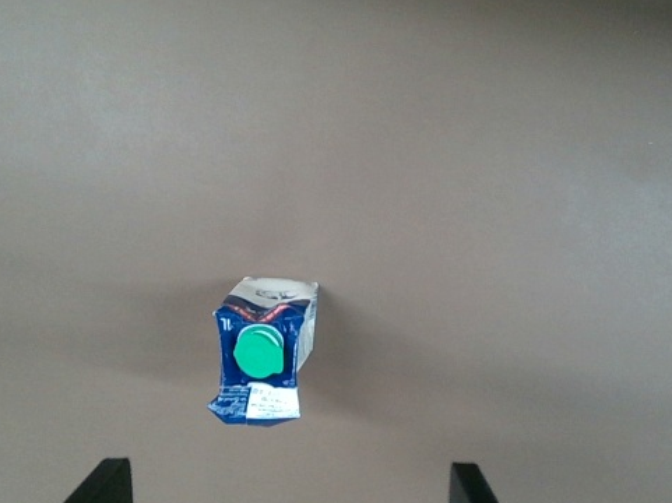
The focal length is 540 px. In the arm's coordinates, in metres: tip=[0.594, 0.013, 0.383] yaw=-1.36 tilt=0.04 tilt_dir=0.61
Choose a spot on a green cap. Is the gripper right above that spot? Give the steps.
Green cap: pixel (260, 352)
Spot straight below the gripper: (324, 309)
Error right in the image ≈ -0.035 m
Error up in the image ≈ 0.001 m
Image right, in the arm's axes = (cos(yaw), sin(yaw)) = (cos(-1.36), sin(-1.36)) = (0.209, -0.978)
Image up, in the arm's axes = (-sin(yaw), cos(yaw)) = (0.978, 0.209)
Move = error right · image right + error up · image up = -0.035 · (0.209, -0.978) + 0.001 · (0.978, 0.209) = (-0.006, 0.034) m
New position = tip + move = (0.594, 0.013) + (-0.006, 0.034) = (0.588, 0.047) m
Distance to move = √((-0.006)² + 0.034²) = 0.035 m
Lined up (within 0.02 m)? 0.035 ≥ 0.02, so no
